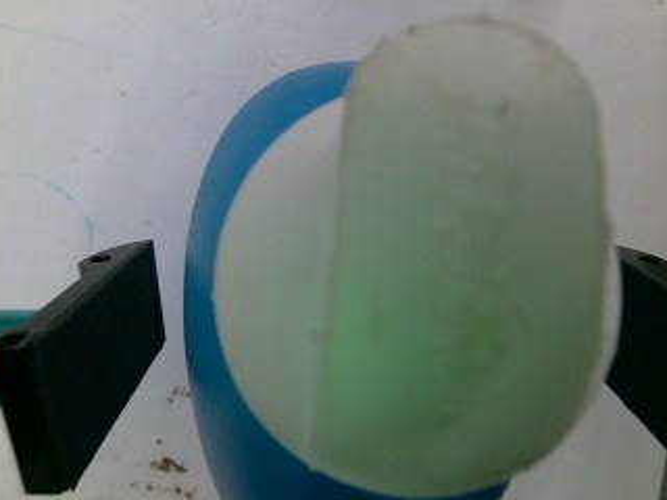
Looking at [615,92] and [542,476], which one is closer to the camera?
[542,476]

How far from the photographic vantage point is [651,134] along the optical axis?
244 mm

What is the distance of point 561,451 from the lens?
22.3 cm

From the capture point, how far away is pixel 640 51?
24.9 centimetres

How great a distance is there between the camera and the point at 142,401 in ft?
0.688

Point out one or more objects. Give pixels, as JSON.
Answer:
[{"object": "white cap", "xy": [467, 251]}]

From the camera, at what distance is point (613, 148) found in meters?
0.241

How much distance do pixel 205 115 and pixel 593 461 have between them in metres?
0.259

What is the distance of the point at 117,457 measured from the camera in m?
0.207

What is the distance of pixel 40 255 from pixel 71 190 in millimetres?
35

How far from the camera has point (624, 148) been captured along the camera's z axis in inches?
9.52

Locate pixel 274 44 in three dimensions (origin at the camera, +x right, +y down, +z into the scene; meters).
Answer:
(-0.031, -0.107, 0.233)

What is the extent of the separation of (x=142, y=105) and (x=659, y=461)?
31.4cm

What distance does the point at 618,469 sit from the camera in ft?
0.736

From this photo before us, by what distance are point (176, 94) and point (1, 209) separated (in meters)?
0.102

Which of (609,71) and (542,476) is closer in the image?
(542,476)

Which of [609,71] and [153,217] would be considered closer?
[153,217]

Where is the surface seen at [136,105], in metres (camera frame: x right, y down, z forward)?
(-0.100, -0.073, 0.225)
